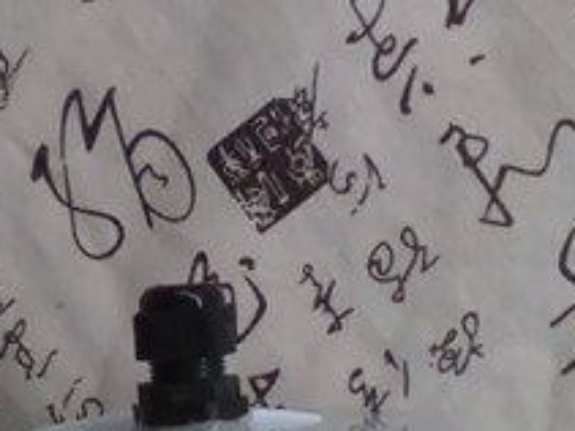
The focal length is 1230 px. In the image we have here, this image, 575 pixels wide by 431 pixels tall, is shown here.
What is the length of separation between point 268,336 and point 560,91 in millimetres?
114

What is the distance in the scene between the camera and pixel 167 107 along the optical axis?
1.197 ft

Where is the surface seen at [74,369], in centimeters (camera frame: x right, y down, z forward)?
(-6.3, 4.5, 35.8)

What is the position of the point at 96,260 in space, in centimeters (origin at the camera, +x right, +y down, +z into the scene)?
(-5.6, 1.3, 36.1)

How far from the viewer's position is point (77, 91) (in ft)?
1.186

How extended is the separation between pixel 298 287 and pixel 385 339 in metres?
0.031

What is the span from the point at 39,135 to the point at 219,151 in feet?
0.175

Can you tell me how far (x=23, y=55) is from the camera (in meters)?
0.359

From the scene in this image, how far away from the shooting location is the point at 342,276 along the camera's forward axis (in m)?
0.370

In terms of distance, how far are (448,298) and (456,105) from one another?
0.058 meters

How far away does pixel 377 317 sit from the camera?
37.2cm

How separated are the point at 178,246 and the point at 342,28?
0.081m

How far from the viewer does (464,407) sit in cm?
37.4

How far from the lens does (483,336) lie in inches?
14.78

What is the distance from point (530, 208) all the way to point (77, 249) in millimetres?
136

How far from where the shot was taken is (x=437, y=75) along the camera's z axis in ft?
1.234

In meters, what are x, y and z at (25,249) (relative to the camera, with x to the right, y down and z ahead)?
(-0.077, 0.010, 0.358)

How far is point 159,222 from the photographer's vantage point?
0.363 meters
